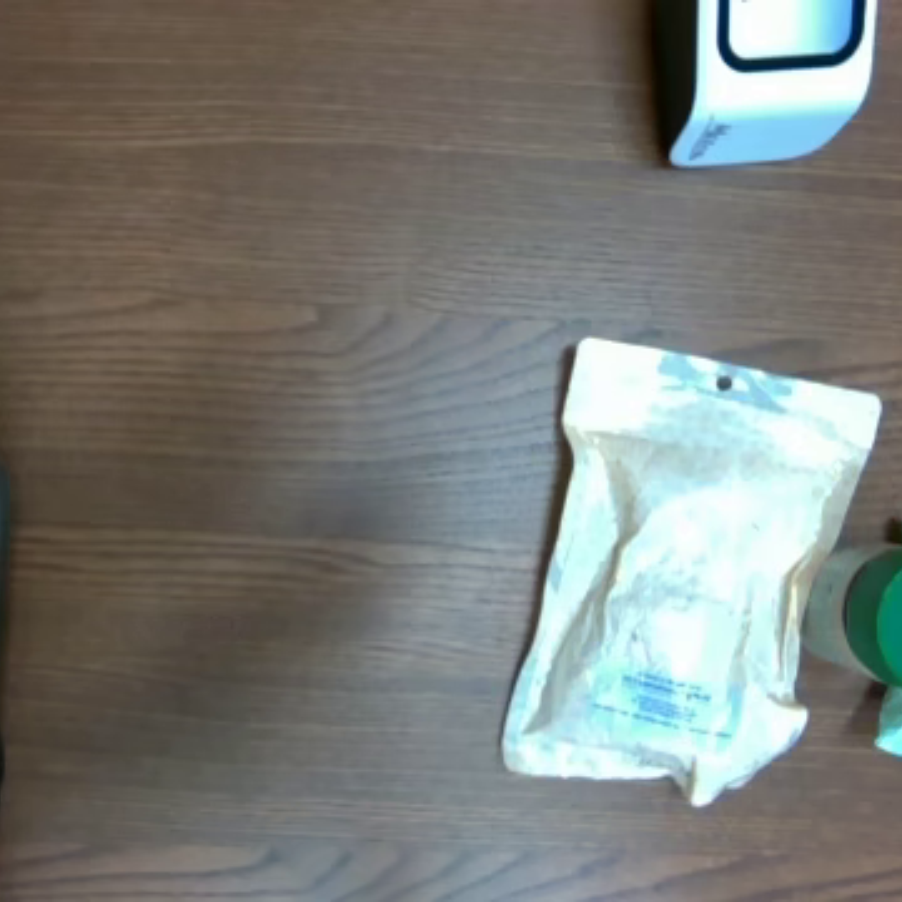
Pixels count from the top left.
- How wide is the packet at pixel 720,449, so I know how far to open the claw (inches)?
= 5.1
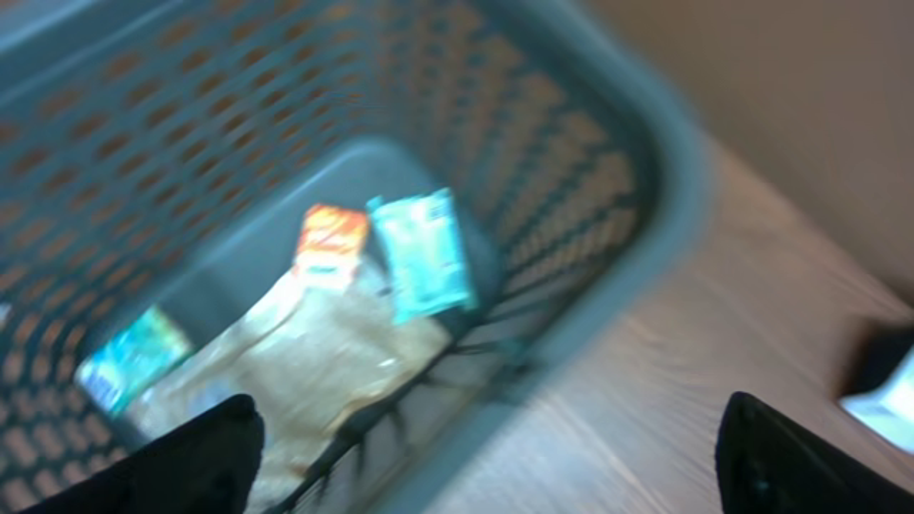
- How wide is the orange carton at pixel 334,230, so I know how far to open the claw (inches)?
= 2.3
